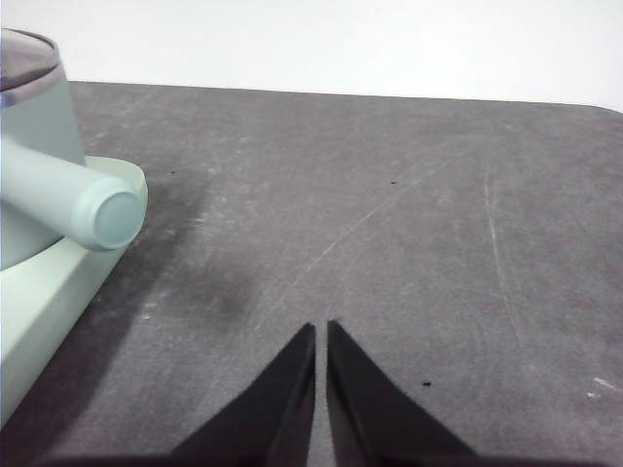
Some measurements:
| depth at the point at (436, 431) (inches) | 2.8 |
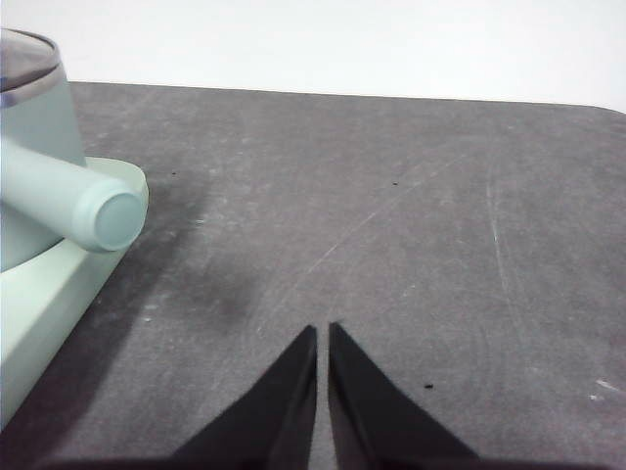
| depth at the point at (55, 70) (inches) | 9.4 |
